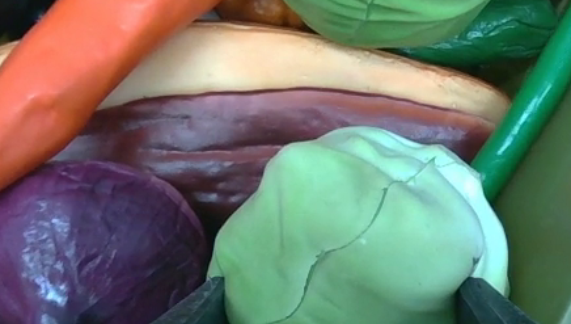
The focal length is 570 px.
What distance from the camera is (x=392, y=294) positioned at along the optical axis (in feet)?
0.400

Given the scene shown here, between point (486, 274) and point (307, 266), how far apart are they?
0.049 metres

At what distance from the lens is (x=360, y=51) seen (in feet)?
0.697

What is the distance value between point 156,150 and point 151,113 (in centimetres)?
1.3

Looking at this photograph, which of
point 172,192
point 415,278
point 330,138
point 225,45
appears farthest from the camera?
point 225,45

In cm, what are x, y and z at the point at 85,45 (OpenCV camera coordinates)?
(-5.7, -3.3, 17.8)

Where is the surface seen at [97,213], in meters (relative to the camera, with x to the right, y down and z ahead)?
(-0.054, 0.015, 0.175)

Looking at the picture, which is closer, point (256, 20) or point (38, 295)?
point (38, 295)

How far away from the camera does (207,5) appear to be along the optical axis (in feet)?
0.658

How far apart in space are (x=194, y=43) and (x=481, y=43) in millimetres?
111

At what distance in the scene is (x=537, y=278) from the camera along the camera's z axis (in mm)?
158

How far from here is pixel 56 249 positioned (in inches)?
6.70

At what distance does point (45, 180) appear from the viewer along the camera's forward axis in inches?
6.98

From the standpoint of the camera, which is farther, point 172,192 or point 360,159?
point 172,192

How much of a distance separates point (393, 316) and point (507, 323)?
0.101 ft

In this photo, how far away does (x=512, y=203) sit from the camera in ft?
0.644

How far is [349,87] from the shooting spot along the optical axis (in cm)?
21.5

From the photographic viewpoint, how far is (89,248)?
0.563ft

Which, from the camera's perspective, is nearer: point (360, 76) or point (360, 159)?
point (360, 159)

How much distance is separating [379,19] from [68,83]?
93 mm

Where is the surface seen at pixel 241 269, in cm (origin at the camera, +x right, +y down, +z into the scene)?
(-1.0, 2.5, 13.5)

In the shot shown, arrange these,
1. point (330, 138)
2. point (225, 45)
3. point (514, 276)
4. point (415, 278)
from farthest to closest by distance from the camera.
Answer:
point (225, 45), point (514, 276), point (330, 138), point (415, 278)

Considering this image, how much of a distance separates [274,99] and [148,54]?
45 mm
